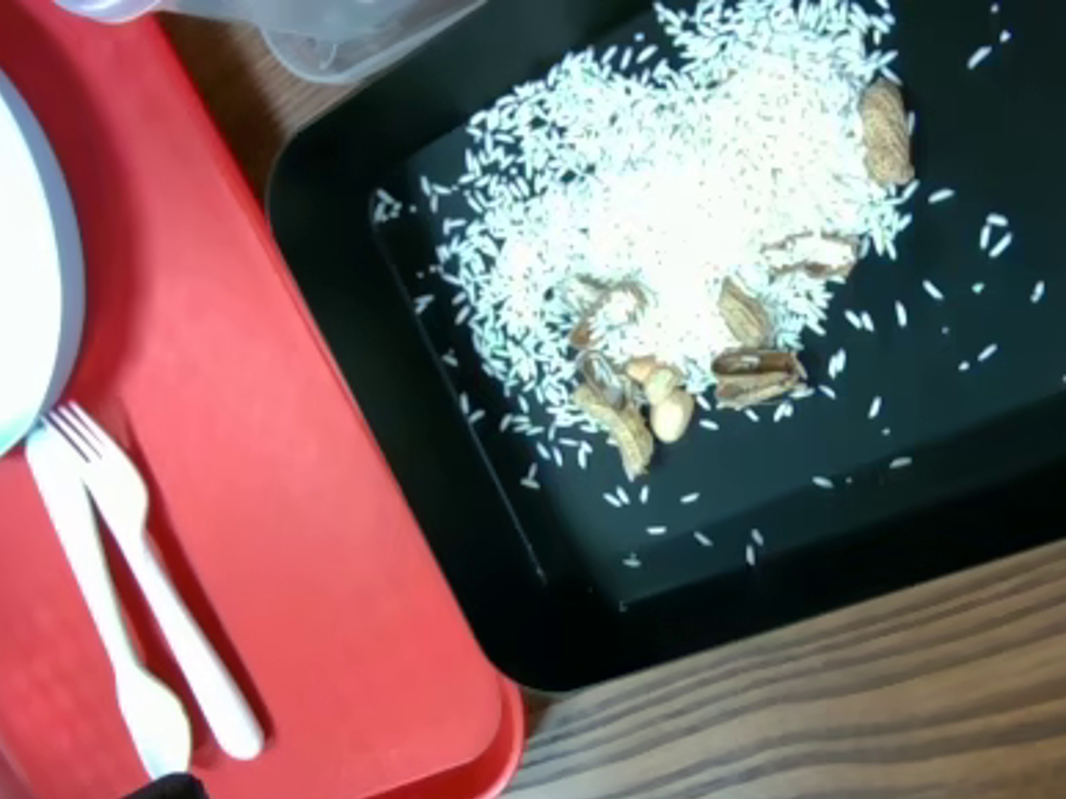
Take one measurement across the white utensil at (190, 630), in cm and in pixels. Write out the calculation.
Physical size ≈ 15.8 cm
Edge pixels: (71, 405), (256, 753)
Size in the image = √((256 − 71)² + (753 − 405)²) = 394 px
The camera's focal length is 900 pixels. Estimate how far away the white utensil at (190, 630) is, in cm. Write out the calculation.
Depth = focal length × physical size / size in the image = 900 × 15.8 / 394 = 36.1 cm
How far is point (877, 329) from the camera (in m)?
0.261
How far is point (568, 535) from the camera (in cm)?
30.9
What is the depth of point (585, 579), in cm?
31.2
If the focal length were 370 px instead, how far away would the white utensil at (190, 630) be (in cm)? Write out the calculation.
Depth = focal length × physical size / size in the image = 370 × 15.8 / 394 = 14.8 cm
